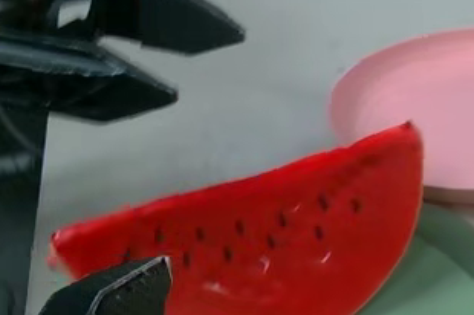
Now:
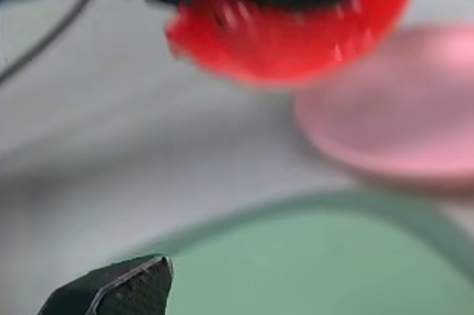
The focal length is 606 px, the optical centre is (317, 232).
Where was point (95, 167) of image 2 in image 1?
[138, 170]
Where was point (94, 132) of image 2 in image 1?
[139, 135]
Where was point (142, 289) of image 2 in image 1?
on the gripper
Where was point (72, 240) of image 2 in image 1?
hidden
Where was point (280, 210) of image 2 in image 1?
hidden
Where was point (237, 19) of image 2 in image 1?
moved
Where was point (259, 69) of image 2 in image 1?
moved
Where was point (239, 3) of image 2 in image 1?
moved
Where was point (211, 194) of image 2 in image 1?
hidden
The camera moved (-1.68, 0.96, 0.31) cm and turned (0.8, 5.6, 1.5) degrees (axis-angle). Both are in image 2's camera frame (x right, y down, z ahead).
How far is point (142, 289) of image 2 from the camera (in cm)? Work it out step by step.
Same point in image 1: it moves with the camera, so can't triangulate
Depth by eye ≈ 8.7 cm
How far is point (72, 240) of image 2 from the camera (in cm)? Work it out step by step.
Same point in image 1: hidden, so can't triangulate
Depth by eye ≈ 33.9 cm
